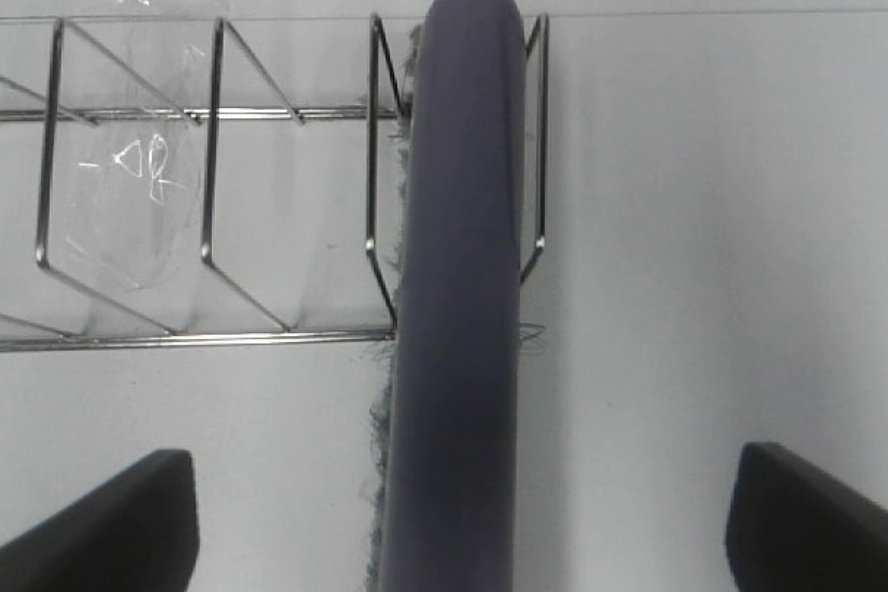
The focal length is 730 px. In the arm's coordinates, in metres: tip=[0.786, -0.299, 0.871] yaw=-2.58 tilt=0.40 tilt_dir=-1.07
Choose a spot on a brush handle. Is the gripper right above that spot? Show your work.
Brush handle: at (454, 350)
Where the gripper would land: (453, 453)
Offset right in the picture ≈ 0.000 m
Offset up in the picture ≈ 0.023 m
Picture right, in the arm's axes = (cos(yaw), sin(yaw)) = (cos(-2.58), sin(-2.58)) = (-0.846, -0.533)
Picture up, in the arm's axes = (-sin(yaw), cos(yaw)) = (0.533, -0.846)
Move = offset right × picture right + offset up × picture up = 0.000 × (-0.846, -0.533) + 0.023 × (0.533, -0.846) = (0.012, -0.019) m
New position = tip + move = (0.786, -0.299) + (0.012, -0.019) = (0.798, -0.318) m
Length of the move = √(0.012² + (-0.019)²) = 0.022 m
Lined up (within 0.02 m)? 0.022 ≥ 0.02, so no
